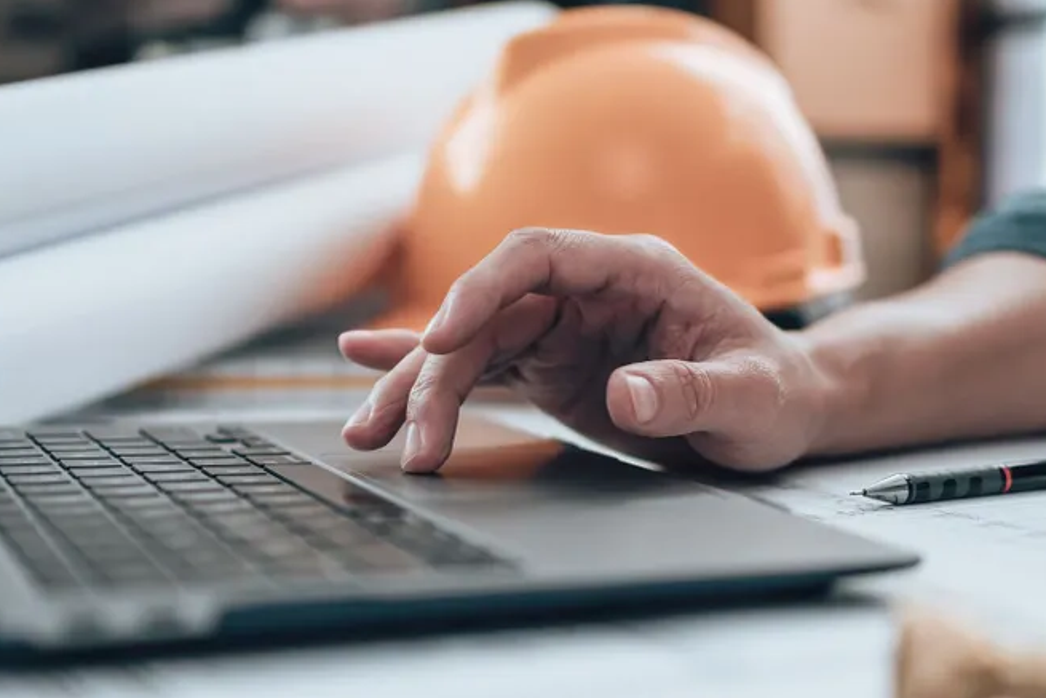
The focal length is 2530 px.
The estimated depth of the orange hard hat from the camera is 126.8 cm.
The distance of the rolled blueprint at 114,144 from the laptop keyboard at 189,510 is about 45.5 cm.
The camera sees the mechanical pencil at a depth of 97.3 cm.
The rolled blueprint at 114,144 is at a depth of 124.8 cm.
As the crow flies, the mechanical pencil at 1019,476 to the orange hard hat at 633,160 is 36.2 cm.
